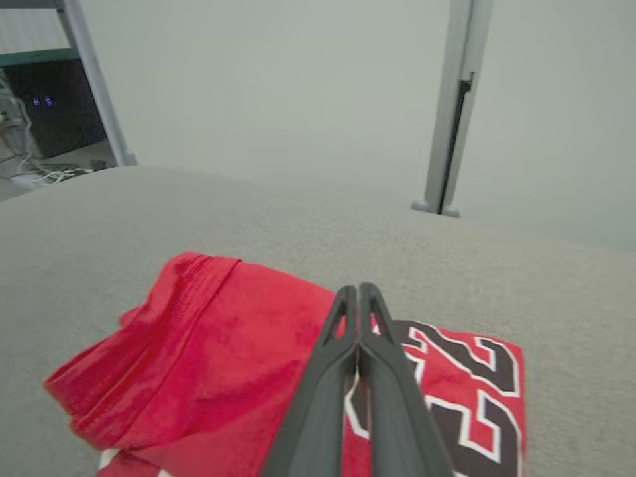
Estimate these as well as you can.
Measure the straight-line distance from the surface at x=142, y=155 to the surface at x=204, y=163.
I get 0.268 m.

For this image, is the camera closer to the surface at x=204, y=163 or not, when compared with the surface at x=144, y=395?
No

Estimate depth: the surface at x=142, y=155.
It's 1.164 m away.

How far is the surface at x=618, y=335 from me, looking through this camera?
Looks like 0.218 m.

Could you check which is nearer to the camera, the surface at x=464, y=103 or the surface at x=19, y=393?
The closer one is the surface at x=19, y=393.

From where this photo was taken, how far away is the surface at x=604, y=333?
Approximately 0.221 m.

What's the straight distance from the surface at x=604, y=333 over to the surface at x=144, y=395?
Around 0.305 m, point to point.

